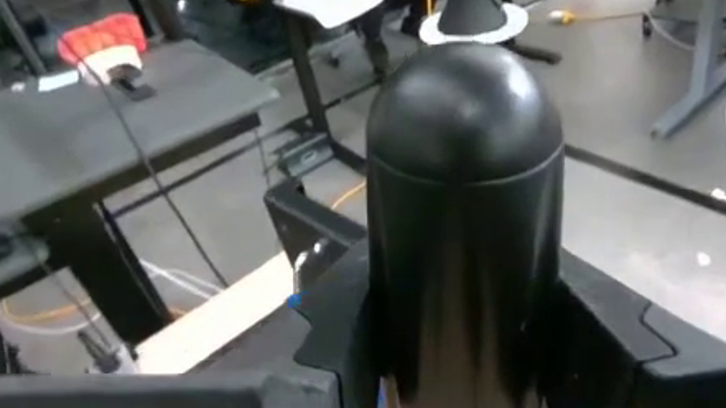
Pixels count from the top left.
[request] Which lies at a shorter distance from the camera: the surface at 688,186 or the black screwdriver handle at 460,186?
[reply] black screwdriver handle at 460,186
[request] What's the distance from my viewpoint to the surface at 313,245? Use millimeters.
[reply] 229
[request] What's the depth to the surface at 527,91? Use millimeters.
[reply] 70
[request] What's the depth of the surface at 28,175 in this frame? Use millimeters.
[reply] 858
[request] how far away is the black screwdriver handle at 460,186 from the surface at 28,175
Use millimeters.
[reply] 952
